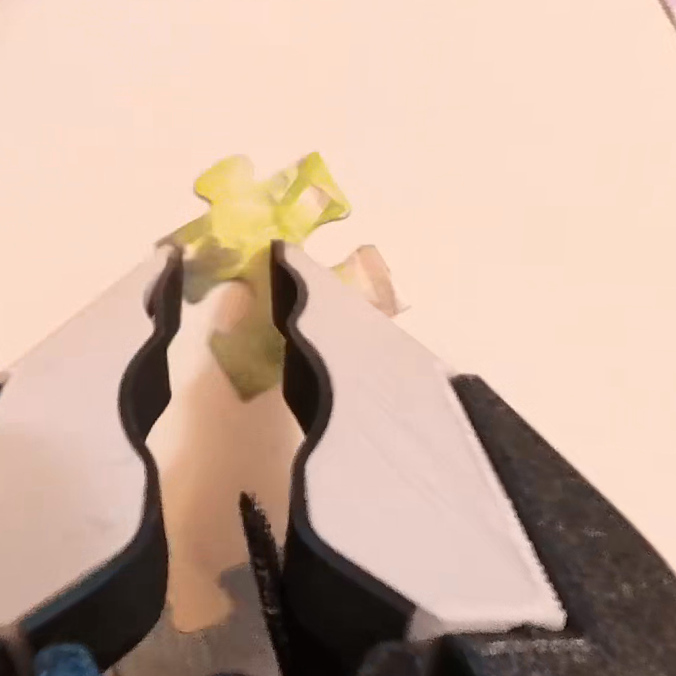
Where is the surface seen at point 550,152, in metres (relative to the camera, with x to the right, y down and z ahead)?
(0.049, -0.046, 0.164)

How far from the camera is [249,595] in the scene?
15.1cm

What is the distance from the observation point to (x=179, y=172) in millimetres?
156

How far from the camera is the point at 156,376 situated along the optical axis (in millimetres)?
100

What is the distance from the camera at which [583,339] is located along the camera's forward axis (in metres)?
0.162

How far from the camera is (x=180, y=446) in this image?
5.99 inches

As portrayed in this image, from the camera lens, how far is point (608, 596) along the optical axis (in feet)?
0.235

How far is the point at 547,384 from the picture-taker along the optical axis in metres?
0.160

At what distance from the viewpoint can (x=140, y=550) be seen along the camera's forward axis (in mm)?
68

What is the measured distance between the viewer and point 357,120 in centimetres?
16.1
